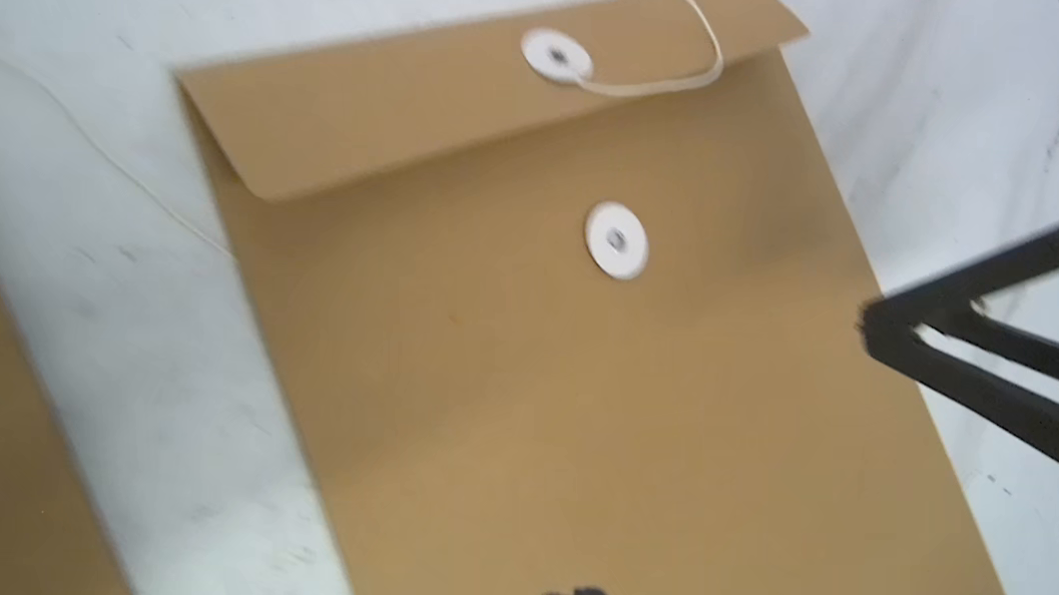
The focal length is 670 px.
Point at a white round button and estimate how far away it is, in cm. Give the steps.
Location: (615, 233)
Endpoints: (617, 202), (617, 278)
Size in pixels = 278 - 202 = 76 px
Physical size ≈ 2.6 cm
Depth = focal length · physical size / size in pixels = 670 · 2.6 / 76 = 22.9 cm
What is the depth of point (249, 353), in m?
0.177
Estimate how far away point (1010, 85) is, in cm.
39.2
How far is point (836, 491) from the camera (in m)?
0.258
